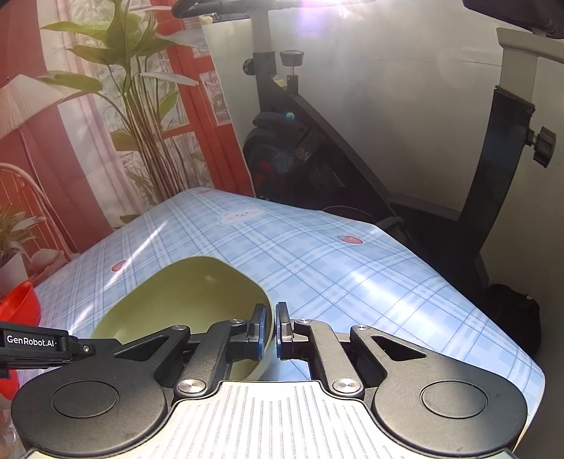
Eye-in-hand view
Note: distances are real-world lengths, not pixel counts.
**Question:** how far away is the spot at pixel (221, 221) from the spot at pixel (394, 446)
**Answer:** The Euclidean distance from the spot at pixel (394, 446) to the spot at pixel (221, 221) measures 32.9 centimeters.

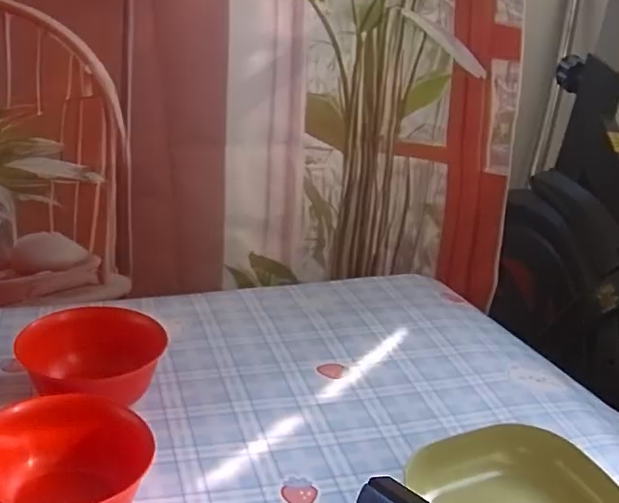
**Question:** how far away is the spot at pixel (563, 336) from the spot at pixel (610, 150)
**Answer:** The Euclidean distance from the spot at pixel (610, 150) to the spot at pixel (563, 336) measures 26.0 centimeters.

